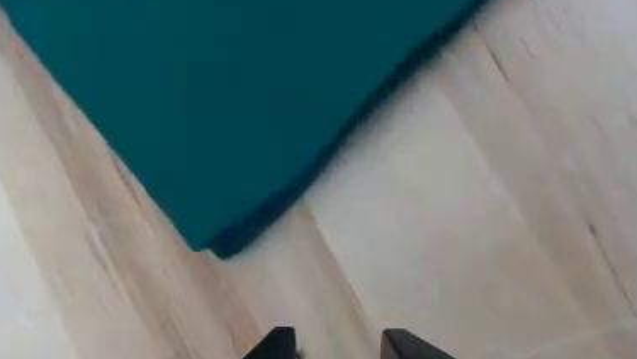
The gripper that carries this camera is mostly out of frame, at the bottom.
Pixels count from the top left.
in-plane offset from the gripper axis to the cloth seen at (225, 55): Left by 3.0 centimeters, up by 5.5 centimeters.
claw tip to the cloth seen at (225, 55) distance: 9.4 centimeters.
